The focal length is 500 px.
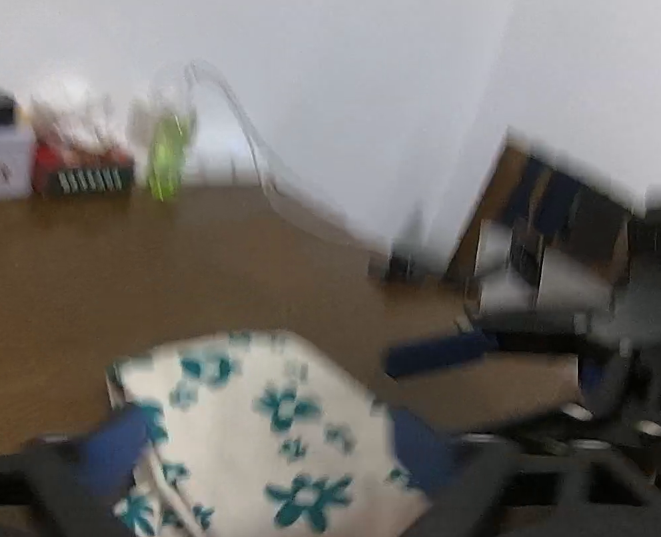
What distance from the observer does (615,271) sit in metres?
0.751

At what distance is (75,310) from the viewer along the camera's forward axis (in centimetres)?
29.0

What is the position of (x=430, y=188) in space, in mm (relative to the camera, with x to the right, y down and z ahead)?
(244, -194, 1168)

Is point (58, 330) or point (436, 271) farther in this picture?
point (436, 271)

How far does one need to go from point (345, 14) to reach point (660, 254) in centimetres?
64.0

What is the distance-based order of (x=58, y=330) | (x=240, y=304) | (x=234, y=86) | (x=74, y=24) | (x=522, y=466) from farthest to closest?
(x=234, y=86)
(x=74, y=24)
(x=240, y=304)
(x=58, y=330)
(x=522, y=466)

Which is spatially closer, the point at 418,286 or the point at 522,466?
the point at 522,466

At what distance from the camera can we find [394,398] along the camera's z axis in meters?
0.323

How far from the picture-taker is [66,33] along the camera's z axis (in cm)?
42.5

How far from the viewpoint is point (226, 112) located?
0.642m

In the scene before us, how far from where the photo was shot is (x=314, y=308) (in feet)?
1.297

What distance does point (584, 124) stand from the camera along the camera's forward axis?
1000 mm

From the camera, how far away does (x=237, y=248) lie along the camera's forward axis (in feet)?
1.471

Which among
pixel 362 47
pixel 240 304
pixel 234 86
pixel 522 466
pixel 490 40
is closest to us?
pixel 522 466

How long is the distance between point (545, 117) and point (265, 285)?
3.083 ft

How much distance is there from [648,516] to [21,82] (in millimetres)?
567

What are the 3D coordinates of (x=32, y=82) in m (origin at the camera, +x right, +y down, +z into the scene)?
(-0.311, -0.204, 0.425)

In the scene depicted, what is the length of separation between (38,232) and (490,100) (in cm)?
106.0

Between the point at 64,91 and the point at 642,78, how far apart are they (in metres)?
1.125

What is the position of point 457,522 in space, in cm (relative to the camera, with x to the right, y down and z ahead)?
(2.1, 3.9, 6.8)

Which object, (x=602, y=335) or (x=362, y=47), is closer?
(x=602, y=335)

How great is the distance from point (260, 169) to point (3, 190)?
0.360m

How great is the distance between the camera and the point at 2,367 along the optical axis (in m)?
0.224
